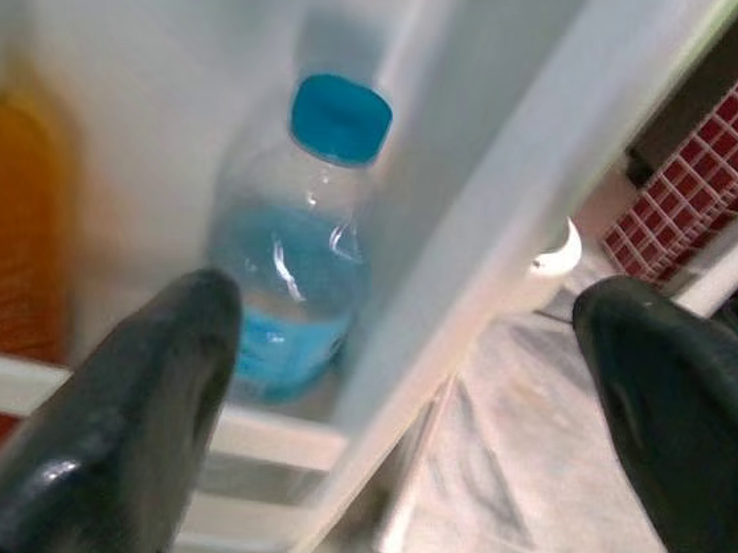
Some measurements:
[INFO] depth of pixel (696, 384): 67 millimetres.
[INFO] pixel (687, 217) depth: 1087 millimetres.
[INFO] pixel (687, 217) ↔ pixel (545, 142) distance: 1152 millimetres.
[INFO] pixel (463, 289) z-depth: 145 millimetres.
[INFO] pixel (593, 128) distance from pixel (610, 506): 789 millimetres.
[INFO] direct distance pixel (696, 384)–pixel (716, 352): 5 millimetres.
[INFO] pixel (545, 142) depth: 120 millimetres.
